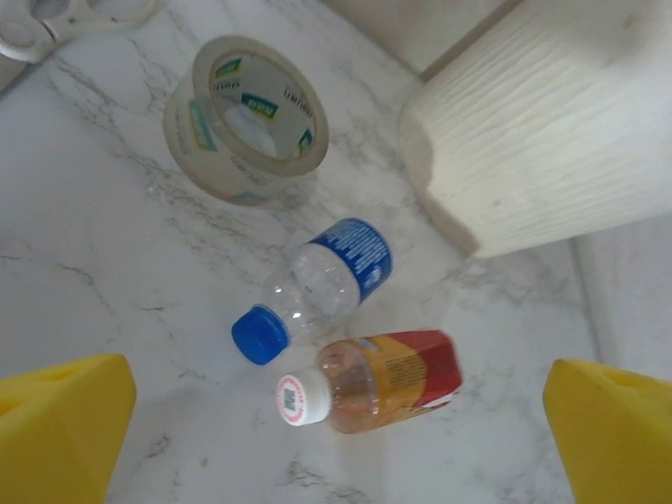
**What is the distance between the blue cap at (259, 335) and the bottle at (368, 383), measured point to point?
A. 1.6 cm
B. 7.0 cm
C. 2.6 cm
D. 4.2 cm**
B

**Do you know how wide the blue cap at (259, 335) is?
A. 5.0 cm
B. 2.9 cm**
B

**How much jaw opening does the white cap at (305, 391) require?
A. 3.3 cm
B. 15.4 cm
C. 7.2 cm
D. 33.2 cm**
A

